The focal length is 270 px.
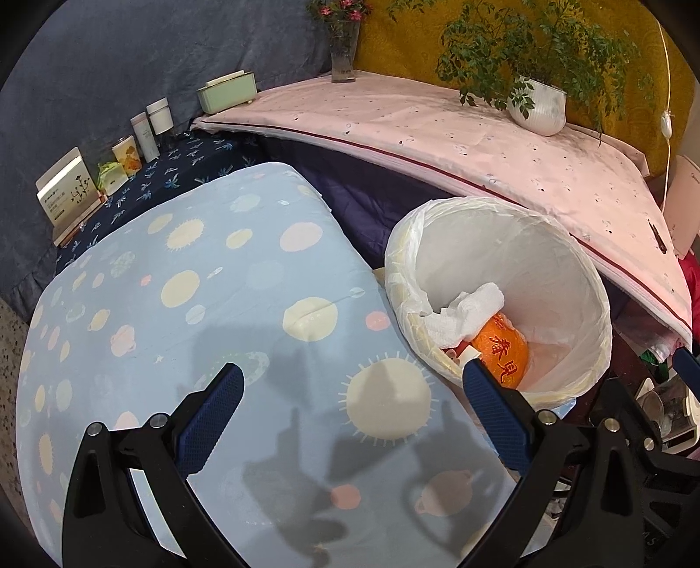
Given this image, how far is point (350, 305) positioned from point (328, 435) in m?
0.110

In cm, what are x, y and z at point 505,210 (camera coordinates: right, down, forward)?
(19.4, -9.2, 29.0)

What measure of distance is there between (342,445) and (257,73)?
119.5cm

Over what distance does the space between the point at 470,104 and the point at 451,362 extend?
61.3 cm

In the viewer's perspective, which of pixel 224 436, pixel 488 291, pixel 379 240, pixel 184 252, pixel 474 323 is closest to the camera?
pixel 224 436

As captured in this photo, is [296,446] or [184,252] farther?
[184,252]

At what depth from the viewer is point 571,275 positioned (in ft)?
0.810

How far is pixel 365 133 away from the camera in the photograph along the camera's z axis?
388 mm

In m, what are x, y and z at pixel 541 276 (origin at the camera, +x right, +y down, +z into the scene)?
(0.256, -0.010, 0.295)

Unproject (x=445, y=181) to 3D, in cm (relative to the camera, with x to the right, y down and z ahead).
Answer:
(13.0, -14.1, 33.5)

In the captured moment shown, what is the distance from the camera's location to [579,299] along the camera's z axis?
23.1 centimetres

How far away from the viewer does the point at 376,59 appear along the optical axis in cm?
84.5

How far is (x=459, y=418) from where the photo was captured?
0.536ft

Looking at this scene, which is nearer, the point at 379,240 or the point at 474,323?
the point at 474,323

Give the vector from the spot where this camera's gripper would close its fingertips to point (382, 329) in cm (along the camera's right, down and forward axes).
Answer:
(2.5, 0.2, 8.2)

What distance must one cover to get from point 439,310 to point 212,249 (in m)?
0.334

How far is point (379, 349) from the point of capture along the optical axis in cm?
20.2

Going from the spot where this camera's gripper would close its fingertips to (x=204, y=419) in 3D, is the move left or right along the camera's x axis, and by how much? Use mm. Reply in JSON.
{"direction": "left", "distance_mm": 49}

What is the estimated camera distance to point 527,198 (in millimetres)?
273

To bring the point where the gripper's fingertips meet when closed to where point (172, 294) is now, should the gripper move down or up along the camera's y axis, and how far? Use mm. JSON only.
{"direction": "up", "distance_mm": 23}

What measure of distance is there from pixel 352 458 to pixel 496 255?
31.6 cm

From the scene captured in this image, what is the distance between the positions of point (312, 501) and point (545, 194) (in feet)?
1.368

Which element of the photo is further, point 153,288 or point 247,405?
point 153,288

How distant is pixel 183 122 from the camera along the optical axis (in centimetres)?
72.4

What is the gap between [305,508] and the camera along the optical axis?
5.08 inches

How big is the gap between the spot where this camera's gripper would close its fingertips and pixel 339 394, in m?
0.069

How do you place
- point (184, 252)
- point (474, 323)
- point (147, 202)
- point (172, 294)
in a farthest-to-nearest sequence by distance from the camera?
point (147, 202) → point (474, 323) → point (184, 252) → point (172, 294)
